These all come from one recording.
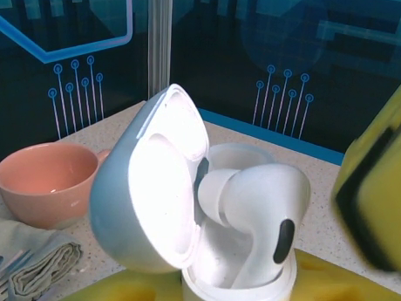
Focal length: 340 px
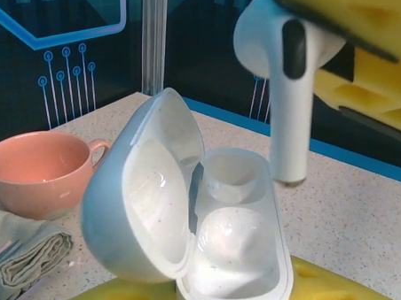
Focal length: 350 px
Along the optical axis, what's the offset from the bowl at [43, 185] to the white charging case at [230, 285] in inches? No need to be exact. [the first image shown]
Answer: -17 in
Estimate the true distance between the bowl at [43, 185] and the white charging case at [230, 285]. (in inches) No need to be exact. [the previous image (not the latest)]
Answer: 19 in
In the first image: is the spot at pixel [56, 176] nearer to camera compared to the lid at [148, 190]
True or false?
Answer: false
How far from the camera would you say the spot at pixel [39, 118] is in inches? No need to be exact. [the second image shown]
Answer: 24 in
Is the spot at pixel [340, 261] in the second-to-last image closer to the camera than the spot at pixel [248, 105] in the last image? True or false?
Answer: true
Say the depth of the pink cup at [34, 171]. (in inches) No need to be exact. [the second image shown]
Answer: 18 in
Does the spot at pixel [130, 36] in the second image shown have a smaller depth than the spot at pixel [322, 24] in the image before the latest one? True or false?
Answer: false
